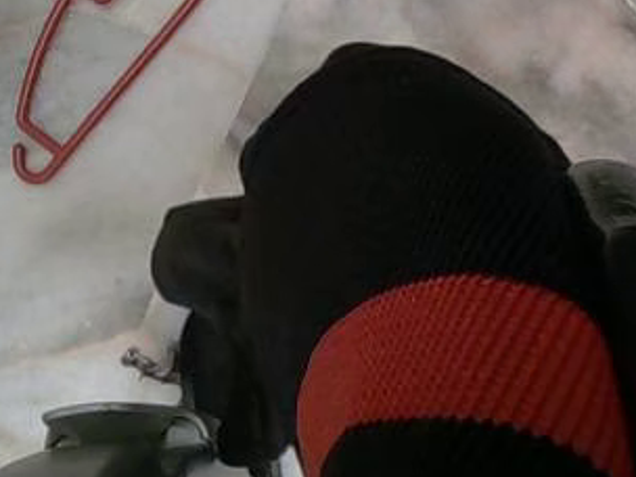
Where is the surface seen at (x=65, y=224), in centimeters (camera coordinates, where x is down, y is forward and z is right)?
(-1.2, 65.8, -18.5)

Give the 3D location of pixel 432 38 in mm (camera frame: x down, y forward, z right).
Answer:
(-157, 648, 91)

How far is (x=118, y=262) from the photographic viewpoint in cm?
65.8

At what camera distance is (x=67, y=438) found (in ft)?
1.20

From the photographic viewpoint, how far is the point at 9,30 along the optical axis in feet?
2.15

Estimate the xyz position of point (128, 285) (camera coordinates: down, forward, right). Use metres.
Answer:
(0.034, 0.658, -0.138)

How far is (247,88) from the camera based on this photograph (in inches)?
25.62

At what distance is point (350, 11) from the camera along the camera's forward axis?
0.65m

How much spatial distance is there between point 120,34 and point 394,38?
20.9 centimetres

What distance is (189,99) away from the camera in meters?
0.65

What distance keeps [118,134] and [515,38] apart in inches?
12.44

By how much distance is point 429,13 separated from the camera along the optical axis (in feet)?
2.12

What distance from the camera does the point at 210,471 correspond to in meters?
0.39

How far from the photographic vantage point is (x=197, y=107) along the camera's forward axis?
652 millimetres
